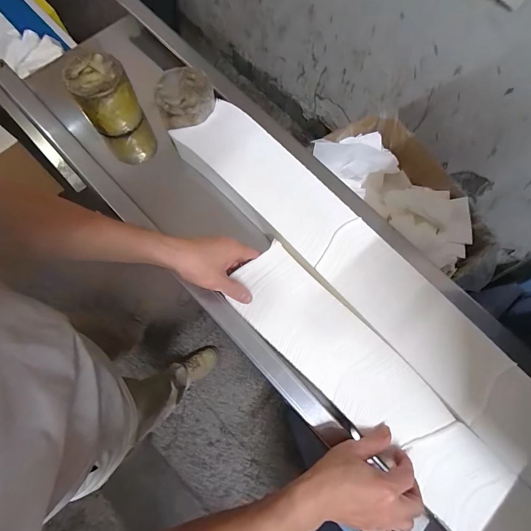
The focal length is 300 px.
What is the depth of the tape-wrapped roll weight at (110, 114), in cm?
57.9
